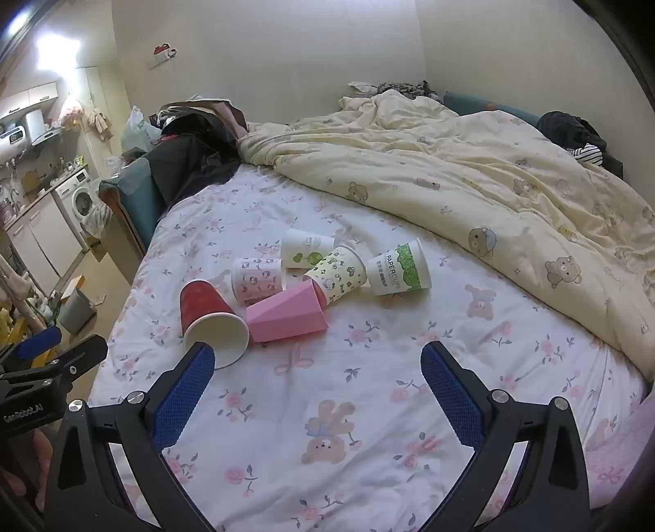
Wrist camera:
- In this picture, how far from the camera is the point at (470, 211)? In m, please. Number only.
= 0.367
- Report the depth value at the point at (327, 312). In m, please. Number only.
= 0.351
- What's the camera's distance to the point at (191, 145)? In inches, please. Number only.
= 33.7
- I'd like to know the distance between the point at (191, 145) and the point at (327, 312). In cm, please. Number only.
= 93.8
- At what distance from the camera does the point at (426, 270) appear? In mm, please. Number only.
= 300
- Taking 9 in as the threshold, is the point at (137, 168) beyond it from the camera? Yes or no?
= yes
